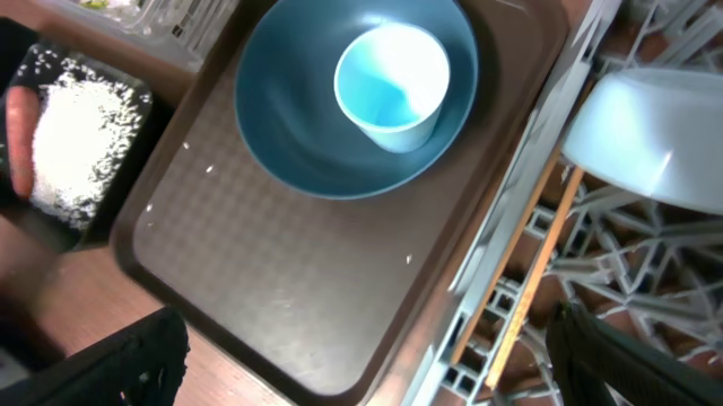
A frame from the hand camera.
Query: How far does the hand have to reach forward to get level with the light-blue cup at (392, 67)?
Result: The axial distance from the jaws to the light-blue cup at (392, 67) is 22.9 cm.
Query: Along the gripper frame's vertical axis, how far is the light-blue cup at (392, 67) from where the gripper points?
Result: The up/down move of the end effector in its own frame that lines it up with the light-blue cup at (392, 67) is 4.8 cm up.
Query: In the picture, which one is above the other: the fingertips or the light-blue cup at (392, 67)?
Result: In the picture, the light-blue cup at (392, 67) is above the fingertips.
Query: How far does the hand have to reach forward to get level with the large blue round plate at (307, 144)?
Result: The axial distance from the jaws to the large blue round plate at (307, 144) is 26.0 cm.
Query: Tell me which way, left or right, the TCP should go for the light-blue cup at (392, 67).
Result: In the photo, the light-blue cup at (392, 67) is found to the right of the gripper.
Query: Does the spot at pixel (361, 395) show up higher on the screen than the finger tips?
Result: No.
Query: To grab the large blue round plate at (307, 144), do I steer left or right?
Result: To bring the tool in line with the large blue round plate at (307, 144), nudge it left.
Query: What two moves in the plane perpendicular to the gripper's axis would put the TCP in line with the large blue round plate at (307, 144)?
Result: The in-plane displacement from the gripper axis to the large blue round plate at (307, 144) amounts to 4.8 cm left and 2.3 cm down.
